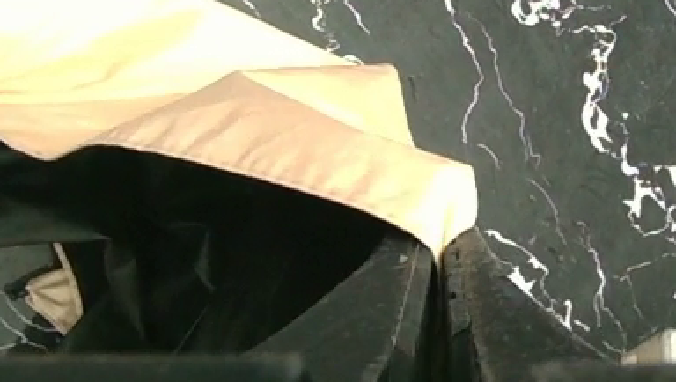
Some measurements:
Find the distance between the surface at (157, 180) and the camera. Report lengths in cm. 25.2 centimeters
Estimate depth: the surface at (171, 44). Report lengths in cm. 28.0 centimeters
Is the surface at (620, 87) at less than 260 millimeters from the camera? no
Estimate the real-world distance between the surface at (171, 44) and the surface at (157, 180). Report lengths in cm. 5.7 centimeters
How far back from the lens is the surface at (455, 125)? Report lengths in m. 0.344 meters
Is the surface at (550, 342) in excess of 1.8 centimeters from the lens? yes
